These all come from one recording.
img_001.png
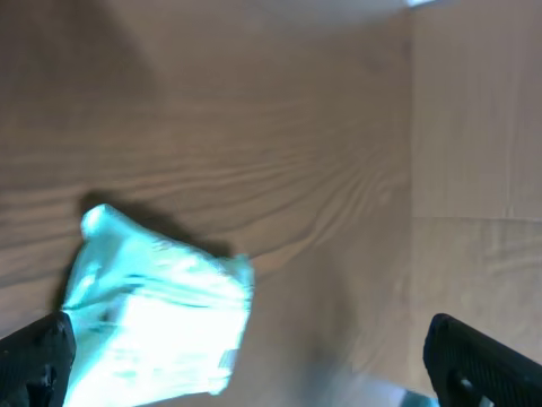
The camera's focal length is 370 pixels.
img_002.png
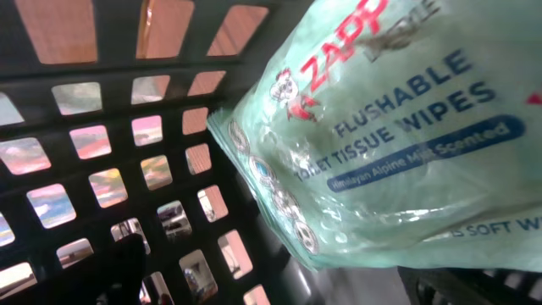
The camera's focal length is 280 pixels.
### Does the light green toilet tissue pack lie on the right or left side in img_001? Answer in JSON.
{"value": "left"}

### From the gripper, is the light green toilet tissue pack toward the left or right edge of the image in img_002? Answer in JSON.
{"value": "right"}

